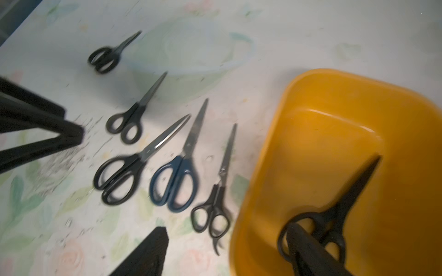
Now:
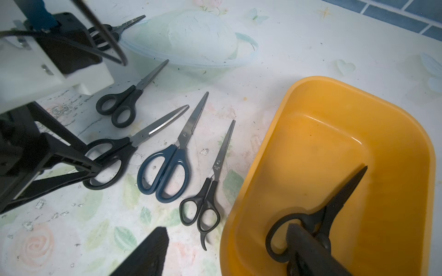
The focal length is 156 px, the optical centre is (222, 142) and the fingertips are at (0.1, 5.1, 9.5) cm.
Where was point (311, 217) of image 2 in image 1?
[322, 215]
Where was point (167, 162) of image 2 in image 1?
[175, 173]
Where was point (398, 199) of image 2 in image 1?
[415, 189]
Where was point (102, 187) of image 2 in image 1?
[119, 203]
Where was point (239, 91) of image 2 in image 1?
[238, 93]
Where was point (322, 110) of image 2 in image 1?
[325, 102]
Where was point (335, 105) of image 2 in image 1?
[338, 96]
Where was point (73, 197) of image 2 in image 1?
[95, 214]
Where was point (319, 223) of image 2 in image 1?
[331, 221]
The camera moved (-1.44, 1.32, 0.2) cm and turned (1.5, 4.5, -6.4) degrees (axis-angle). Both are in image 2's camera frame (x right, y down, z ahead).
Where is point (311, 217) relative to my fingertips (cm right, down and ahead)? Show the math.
Match in image 1: (322, 215)
Lens distortion: small
With the camera's turn undone = (322, 215) rotated by (-1.5, -4.5, 6.4) degrees = (298, 226)
Disparity in x = 298 - 311 = -13 px
Pixels from centre = 298 - 222 = 76 px
Depth = (focal length * move right - pixels from centre * move ahead) / disparity = (156 * (-1.44) - 76 * 0.2) / (-13) = (-224.64 - 15.2) / (-13) = -239.84 / (-13) = 18.4 cm
Right of the camera ~ 10.5 cm
Down from the camera ~ 8.3 cm
Offset = (right, down, depth) - fingertips = (10.5, 8.3, 18.4) - (0.1, 5.1, 9.5) = (10.4, 3.2, 8.9) cm
Is that point where the fingertips would close? no
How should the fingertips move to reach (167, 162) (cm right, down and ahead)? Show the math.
Match in image 1: (175, 173)
Lens distortion: small
With the camera's turn undone = (175, 173) rotated by (-1.5, -4.5, 6.4) degrees = (157, 172)
Disparity in x = 157 - 167 = -10 px
Pixels from centre = 157 - 222 = -65 px
Depth = (focal length * move right - pixels from centre * move ahead) / disparity = (156 * (-1.44) - (-65) * 0.2) / (-10) = (-224.64 - (-13)) / (-10) = -211.64 / (-10) = 21.2 cm
Right of the camera ~ -7.5 cm
Down from the camera ~ 2.5 cm
Offset = (right, down, depth) - fingertips = (-7.5, 2.5, 21.2) - (0.1, 5.1, 9.5) = (-7.6, -2.6, 11.7) cm
Is that point where the fingertips would close? no
